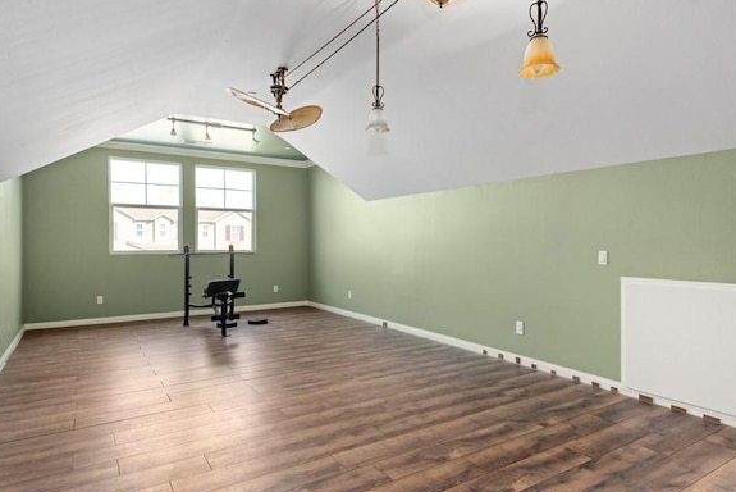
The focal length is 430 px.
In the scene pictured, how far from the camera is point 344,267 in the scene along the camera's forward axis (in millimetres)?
7673

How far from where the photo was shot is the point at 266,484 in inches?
88.5

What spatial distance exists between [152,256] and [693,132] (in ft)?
24.3

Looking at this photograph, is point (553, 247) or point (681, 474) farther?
point (553, 247)

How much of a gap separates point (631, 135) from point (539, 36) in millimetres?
1975

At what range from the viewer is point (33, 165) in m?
4.38

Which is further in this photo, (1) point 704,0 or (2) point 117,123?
(2) point 117,123

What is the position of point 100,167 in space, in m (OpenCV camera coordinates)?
(-4.25, -1.25, 6.98)

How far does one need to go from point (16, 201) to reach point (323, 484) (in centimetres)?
574

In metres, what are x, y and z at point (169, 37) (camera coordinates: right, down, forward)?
(-1.17, -1.23, 2.58)

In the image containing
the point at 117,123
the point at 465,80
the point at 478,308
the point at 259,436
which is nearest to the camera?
the point at 259,436

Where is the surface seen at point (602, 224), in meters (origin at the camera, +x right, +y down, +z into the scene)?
(2.07, -0.19, 3.80)

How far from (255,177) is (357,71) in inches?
202

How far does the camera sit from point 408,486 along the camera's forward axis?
222cm

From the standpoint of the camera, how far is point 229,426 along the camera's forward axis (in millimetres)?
3000

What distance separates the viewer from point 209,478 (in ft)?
7.58

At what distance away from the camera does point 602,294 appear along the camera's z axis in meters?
3.79

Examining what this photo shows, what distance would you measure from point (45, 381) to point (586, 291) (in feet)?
16.5

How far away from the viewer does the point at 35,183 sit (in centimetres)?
651

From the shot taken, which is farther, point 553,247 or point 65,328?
point 65,328

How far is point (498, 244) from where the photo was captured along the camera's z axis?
476 cm

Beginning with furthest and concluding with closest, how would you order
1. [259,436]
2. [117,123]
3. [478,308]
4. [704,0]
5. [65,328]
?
[65,328], [478,308], [117,123], [259,436], [704,0]

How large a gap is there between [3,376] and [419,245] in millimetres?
4678
